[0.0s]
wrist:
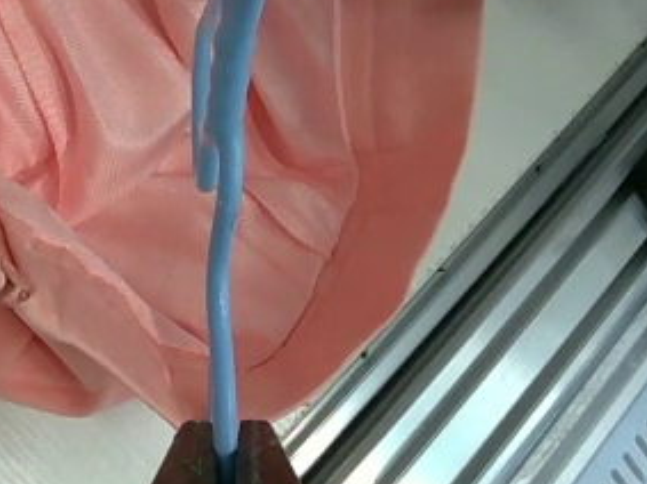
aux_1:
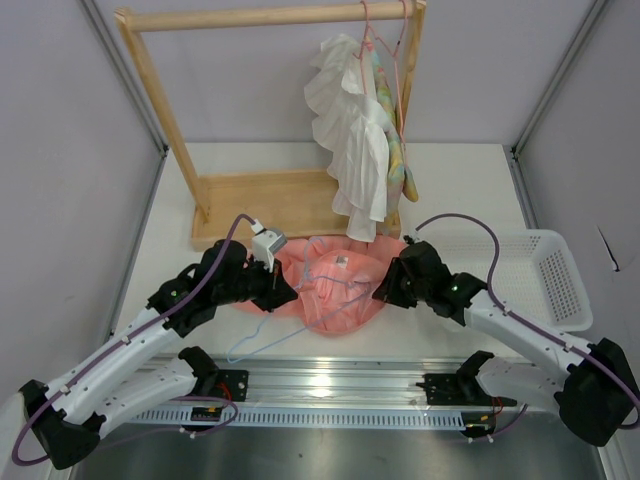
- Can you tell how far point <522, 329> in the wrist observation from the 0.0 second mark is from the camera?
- ~426 millimeters
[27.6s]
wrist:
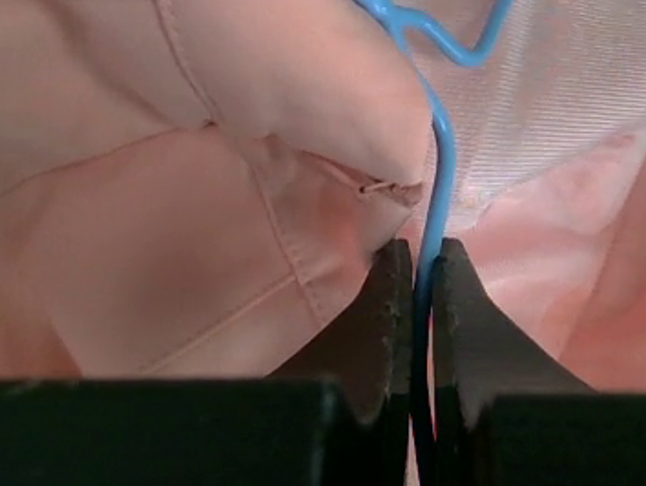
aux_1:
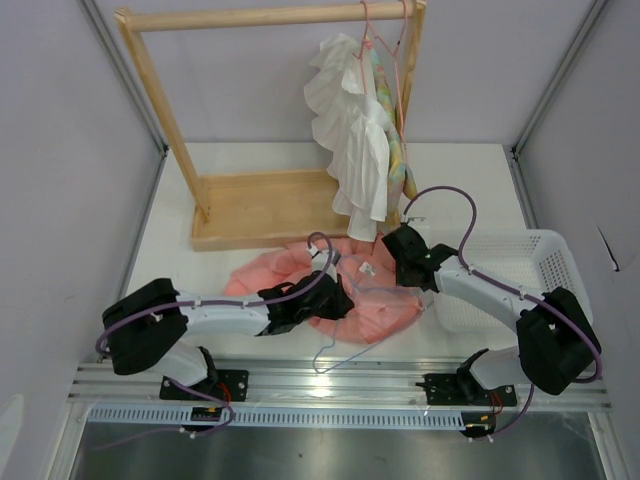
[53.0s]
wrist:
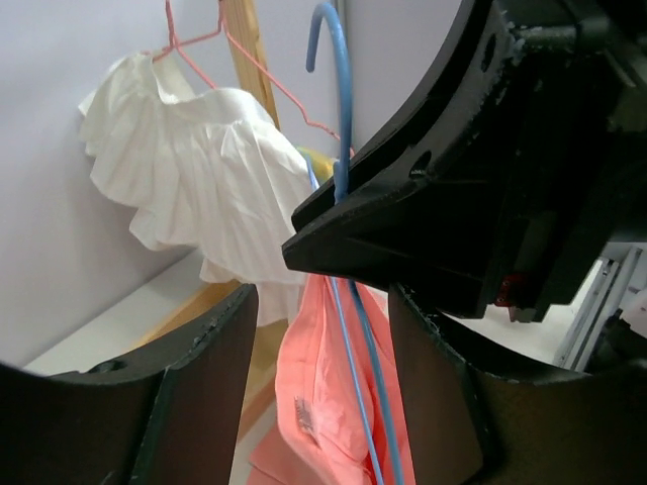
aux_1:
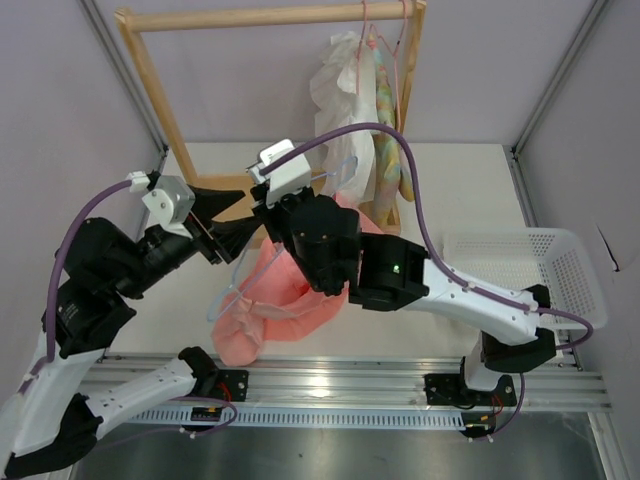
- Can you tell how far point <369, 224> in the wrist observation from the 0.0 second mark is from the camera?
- ~325 millimeters
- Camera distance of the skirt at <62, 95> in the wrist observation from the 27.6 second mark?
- ~150 millimeters
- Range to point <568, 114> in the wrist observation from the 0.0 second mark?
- ~466 millimeters
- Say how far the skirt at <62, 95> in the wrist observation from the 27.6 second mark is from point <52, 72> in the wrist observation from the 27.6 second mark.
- ~7 millimeters
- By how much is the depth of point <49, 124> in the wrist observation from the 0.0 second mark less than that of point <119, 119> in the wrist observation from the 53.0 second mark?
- 206 millimeters
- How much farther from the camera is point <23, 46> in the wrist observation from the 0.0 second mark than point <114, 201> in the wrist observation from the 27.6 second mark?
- 111 millimeters
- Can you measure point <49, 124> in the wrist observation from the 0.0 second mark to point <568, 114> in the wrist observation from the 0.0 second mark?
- ~274 millimeters
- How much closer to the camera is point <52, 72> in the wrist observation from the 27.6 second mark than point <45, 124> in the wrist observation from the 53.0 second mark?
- 447 millimeters
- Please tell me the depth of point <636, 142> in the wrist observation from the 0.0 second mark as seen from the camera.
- ~484 millimeters
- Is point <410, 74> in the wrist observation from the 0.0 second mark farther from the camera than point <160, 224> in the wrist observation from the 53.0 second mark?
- No
